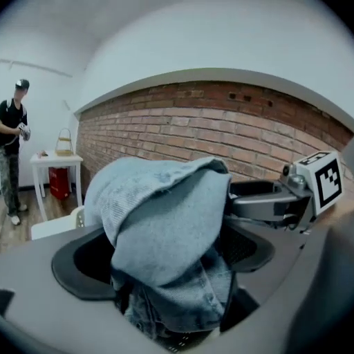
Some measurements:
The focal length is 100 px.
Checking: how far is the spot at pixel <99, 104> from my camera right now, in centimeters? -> 95.0 cm
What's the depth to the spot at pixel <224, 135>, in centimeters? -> 46.6 cm
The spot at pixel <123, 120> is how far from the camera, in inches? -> 29.9 in
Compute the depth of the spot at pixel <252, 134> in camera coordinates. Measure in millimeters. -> 408 mm
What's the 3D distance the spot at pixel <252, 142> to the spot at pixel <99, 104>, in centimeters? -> 161.0 cm
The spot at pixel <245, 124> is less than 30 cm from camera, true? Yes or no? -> No
